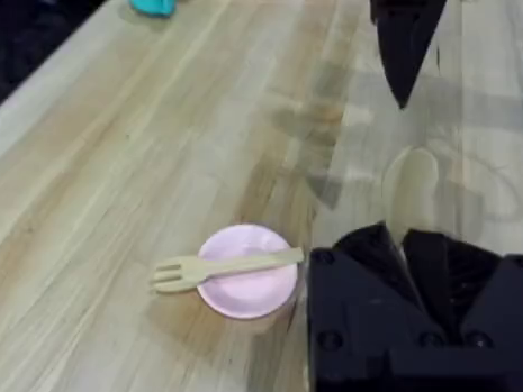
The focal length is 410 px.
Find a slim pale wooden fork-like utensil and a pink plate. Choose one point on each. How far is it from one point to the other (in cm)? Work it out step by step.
Slim pale wooden fork-like utensil: at (183, 273), depth ≈ 30.1 cm
Pink plate: at (245, 295), depth ≈ 31.2 cm
Offset across the image ≈ 4.8 cm
Depth offset = 31.2 - 30.1 = 1.1 cm
Straight-line distance = sqrt(offset across the image^2 + depth offset^2) = sqrt(4.8^2 + 1.1^2) = 4.9 cm
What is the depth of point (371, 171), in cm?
41.3
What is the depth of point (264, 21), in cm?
53.1
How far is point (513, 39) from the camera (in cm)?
60.3
